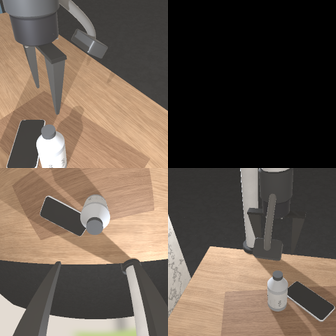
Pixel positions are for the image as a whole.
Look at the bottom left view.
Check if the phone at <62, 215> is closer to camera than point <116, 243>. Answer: Yes
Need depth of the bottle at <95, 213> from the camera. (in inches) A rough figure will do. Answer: 7 in
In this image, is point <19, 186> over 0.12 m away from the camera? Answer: Yes
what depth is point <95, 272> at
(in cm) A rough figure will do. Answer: 163 cm
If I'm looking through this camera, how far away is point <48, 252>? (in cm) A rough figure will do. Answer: 44 cm
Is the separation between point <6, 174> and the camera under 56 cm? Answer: Yes
